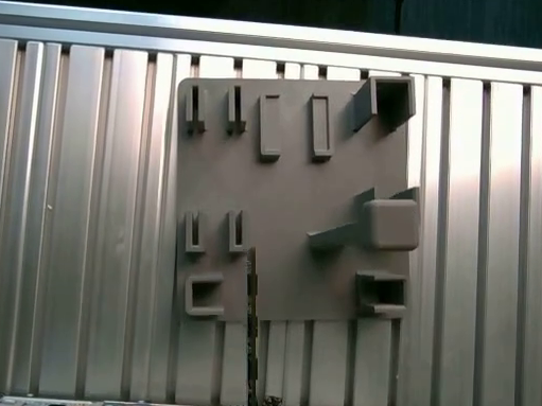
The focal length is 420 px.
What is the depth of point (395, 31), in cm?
116.1
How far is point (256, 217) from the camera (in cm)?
37.1
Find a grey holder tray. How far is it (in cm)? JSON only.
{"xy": [293, 166], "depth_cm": 37.4}
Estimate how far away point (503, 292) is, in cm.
38.1
